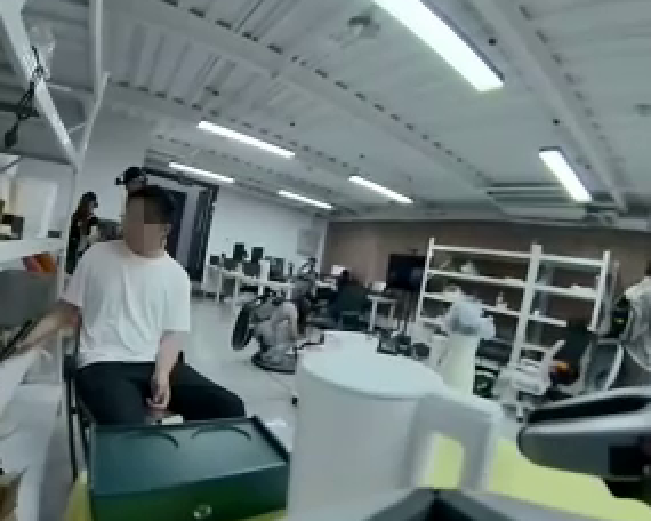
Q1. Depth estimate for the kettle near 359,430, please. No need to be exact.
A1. 25 cm.

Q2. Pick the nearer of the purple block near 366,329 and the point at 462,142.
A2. This image doesn't seem to have a purple block in it.

